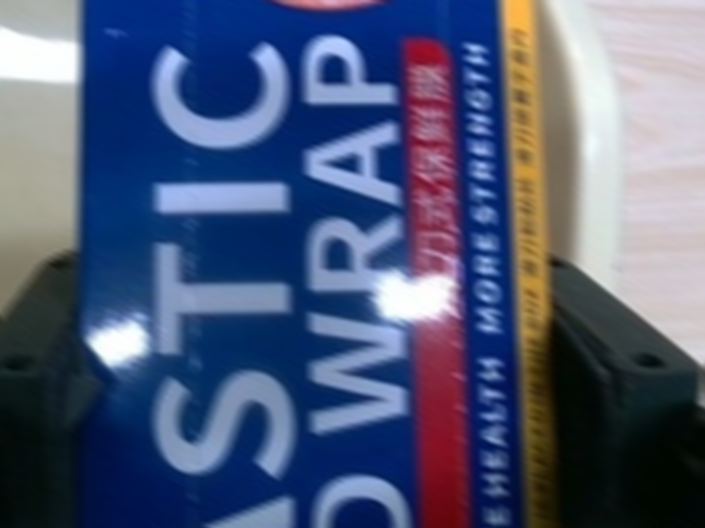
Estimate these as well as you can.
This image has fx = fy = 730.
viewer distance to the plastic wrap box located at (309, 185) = 0.08 m.
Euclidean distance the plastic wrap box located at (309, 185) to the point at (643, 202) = 0.28 m.
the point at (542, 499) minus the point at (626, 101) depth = -0.24 m.
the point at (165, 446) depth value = 0.08 m.
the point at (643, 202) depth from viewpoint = 0.33 m.
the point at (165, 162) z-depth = 0.08 m.
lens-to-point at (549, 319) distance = 0.09 m.
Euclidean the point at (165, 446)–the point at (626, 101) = 0.29 m.
